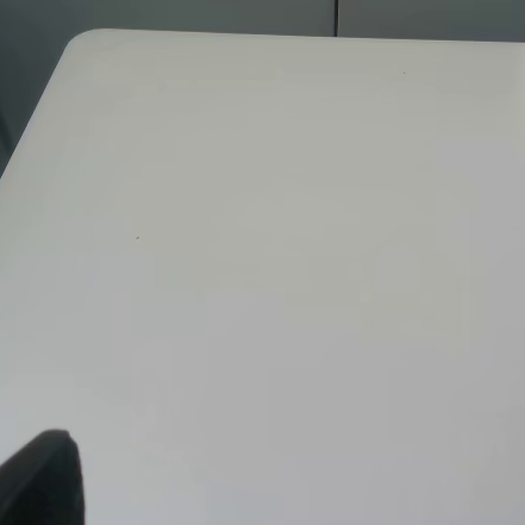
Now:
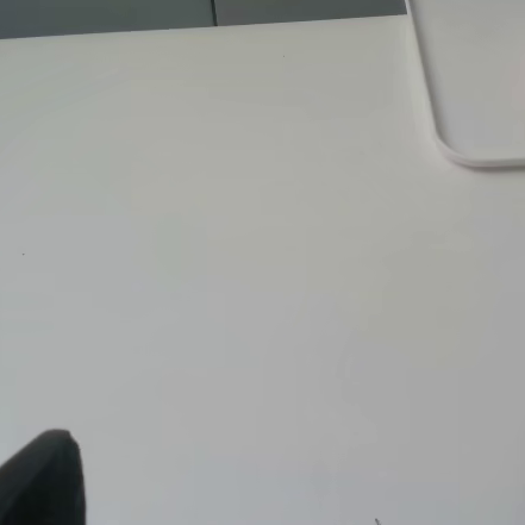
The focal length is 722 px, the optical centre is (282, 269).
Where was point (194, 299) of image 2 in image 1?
[295, 301]
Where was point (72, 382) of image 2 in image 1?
[171, 365]
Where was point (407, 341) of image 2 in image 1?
[506, 371]
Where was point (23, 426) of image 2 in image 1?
[122, 400]
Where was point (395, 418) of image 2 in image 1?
[486, 447]
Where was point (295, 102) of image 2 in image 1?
[412, 120]
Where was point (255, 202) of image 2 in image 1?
[363, 214]
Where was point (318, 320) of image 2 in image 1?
[416, 338]
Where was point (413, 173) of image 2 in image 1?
out of view
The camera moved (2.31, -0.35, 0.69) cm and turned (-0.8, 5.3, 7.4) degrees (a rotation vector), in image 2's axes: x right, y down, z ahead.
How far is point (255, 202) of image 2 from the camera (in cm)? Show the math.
Same point in image 1: (363, 214)
Lens distortion: small
Without the rotation = (363, 214) rotated by (0.8, -5.3, -7.4) degrees = (288, 199)
Shift in x = 288 − 255 = 33 px
Pixels from centre = 288 − 282 = 6 px
Depth = (focal length × move right − pixels from centre × move ahead) / shift = (722 × 2.31 − 6 × 0.69) / 33 = (1667.82 − 4.14) / 33 = 1663.68 / 33 = 50.4 cm
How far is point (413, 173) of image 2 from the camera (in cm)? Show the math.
Same point in image 1: out of view, so can't triangulate
Estimated depth ≈ 53.0 cm
